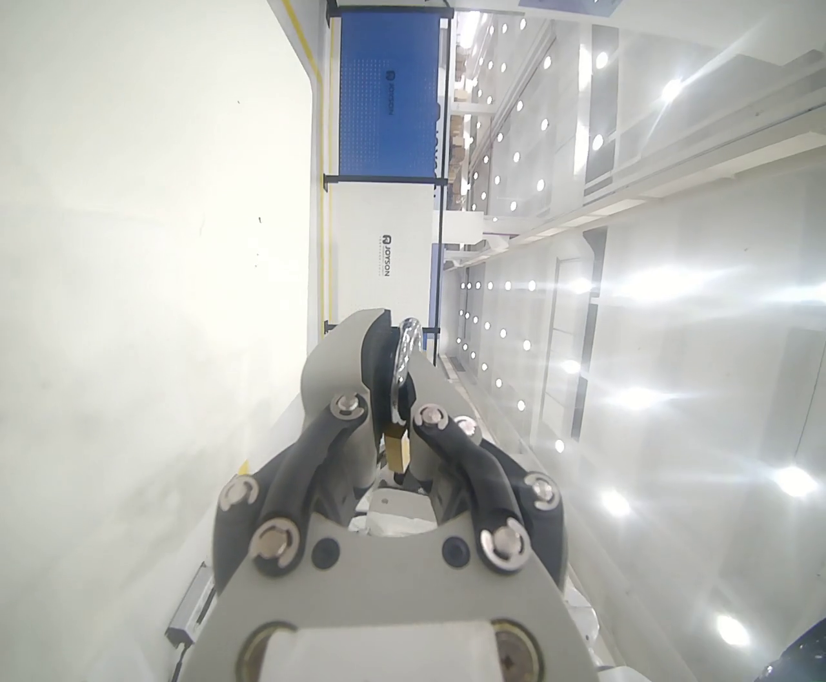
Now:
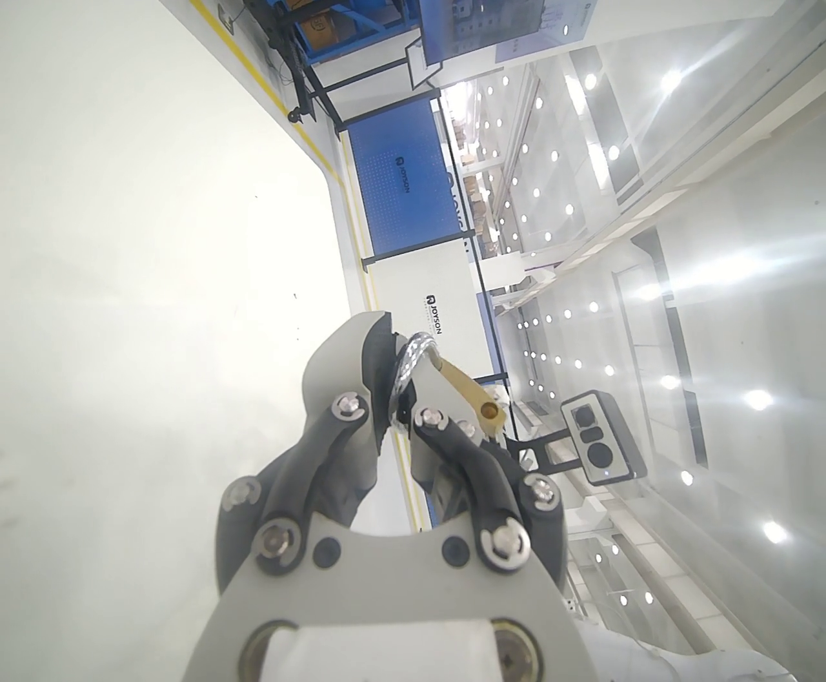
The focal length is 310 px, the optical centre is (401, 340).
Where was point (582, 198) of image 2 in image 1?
[555, 178]
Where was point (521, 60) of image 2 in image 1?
[544, 13]
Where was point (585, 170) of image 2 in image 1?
[567, 150]
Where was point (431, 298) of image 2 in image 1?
[387, 238]
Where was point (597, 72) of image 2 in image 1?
[611, 52]
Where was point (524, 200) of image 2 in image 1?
[503, 160]
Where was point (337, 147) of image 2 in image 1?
[324, 33]
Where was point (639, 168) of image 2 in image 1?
[614, 166]
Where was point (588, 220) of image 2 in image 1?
[553, 202]
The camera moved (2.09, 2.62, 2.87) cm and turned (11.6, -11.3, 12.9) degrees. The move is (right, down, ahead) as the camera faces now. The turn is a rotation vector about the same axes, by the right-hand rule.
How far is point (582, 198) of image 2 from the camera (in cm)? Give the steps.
Same point in image 1: (555, 178)
Lens distortion: small
Corrected for the turn = (555, 178) rotated by (-11.6, 11.3, -12.9) degrees = (584, 202)
Disparity in y = 202 - 198 = 4 px, too small to triangulate
Depth by eye ≈ 485.9 cm
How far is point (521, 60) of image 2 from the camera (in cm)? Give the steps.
Same point in image 1: (544, 13)
Lens distortion: too large to triangulate
Depth by eye ≈ 221.6 cm
